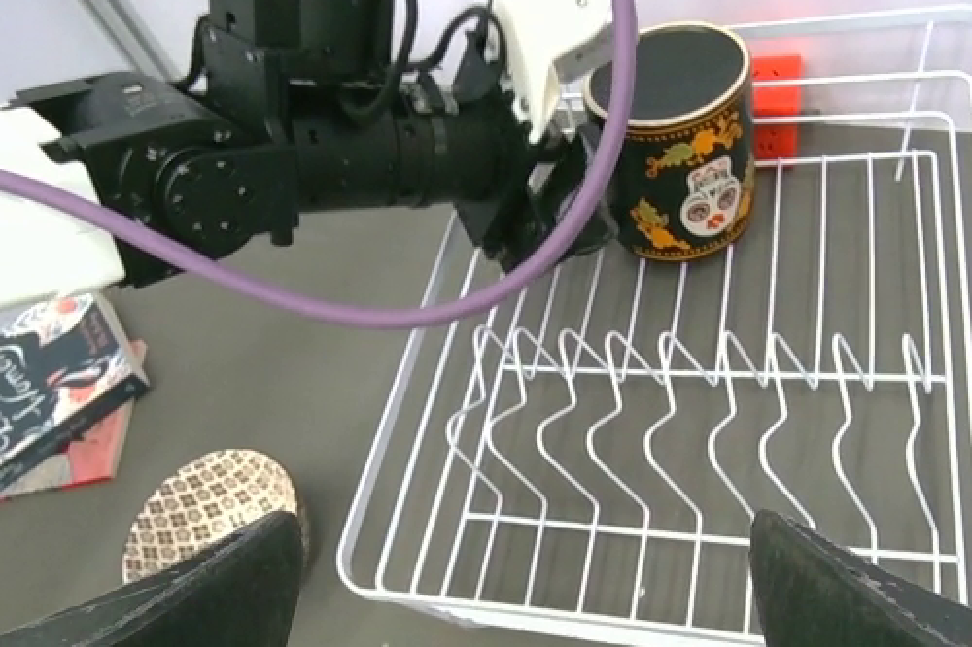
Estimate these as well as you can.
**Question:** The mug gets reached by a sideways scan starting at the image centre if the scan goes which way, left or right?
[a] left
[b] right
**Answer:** b

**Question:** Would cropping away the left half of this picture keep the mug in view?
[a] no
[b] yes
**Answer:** b

